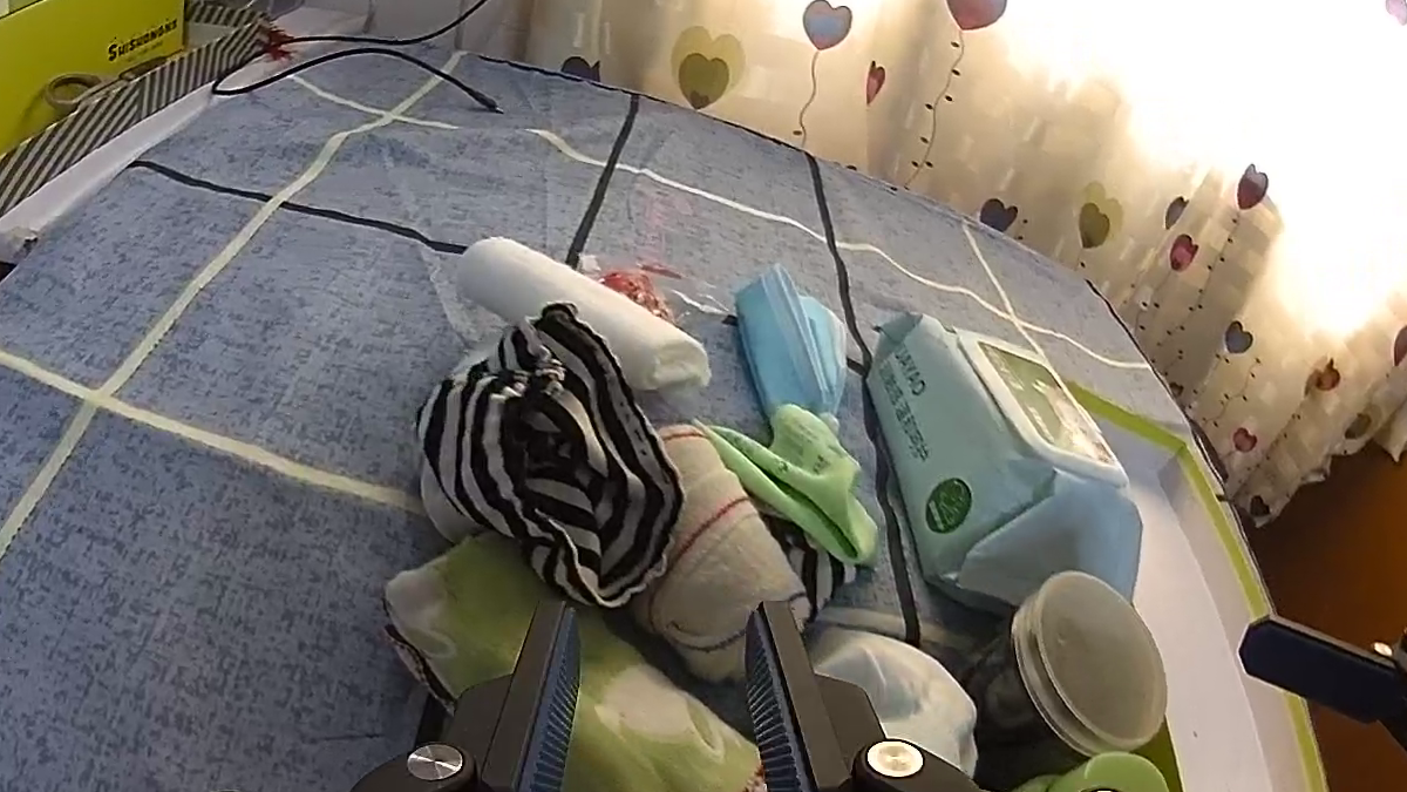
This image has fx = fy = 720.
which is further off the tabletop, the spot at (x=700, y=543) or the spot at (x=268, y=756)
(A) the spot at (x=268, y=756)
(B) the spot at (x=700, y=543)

B

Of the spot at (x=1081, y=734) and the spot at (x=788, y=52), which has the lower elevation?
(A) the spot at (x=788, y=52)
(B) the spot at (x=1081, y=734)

B

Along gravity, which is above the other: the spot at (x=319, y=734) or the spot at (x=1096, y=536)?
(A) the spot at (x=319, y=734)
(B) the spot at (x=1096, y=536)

B

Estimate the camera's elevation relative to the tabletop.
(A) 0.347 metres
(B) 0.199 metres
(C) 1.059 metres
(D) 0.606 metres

B

